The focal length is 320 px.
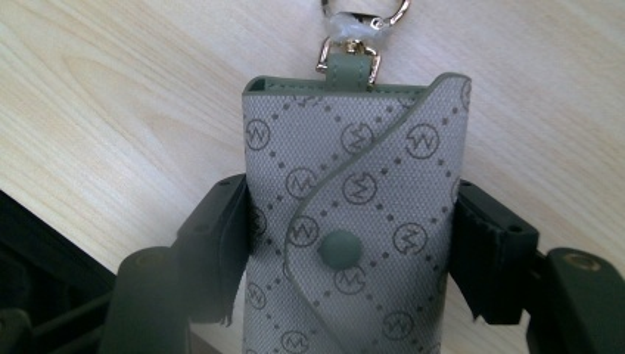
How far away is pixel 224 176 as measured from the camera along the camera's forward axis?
0.13 metres

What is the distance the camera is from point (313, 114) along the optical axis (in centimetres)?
7.7

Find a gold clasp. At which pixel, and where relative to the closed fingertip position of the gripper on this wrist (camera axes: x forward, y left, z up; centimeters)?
[364,22], offset (-0.5, -0.9, 5.8)

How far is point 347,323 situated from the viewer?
0.08 m

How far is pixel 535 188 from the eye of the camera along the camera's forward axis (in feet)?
0.38

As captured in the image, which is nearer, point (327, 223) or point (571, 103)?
point (327, 223)

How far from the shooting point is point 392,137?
7.4 centimetres

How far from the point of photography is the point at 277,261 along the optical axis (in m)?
0.09

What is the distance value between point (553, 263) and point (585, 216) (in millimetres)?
75

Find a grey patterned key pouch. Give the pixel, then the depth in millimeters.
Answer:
[354, 183], 77 millimeters

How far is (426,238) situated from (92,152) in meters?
0.14

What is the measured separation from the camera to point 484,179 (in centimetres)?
11.8

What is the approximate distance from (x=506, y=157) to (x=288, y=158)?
84 millimetres

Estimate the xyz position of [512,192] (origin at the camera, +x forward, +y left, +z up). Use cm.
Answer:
(11.7, -7.4, -0.6)

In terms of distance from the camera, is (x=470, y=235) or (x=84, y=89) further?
(x=84, y=89)

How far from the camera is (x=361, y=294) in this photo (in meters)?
0.08

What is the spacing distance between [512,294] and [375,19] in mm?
88

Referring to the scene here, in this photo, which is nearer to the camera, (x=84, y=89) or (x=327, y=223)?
(x=327, y=223)

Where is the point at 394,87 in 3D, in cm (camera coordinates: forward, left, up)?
(8.2, -2.1, 2.3)
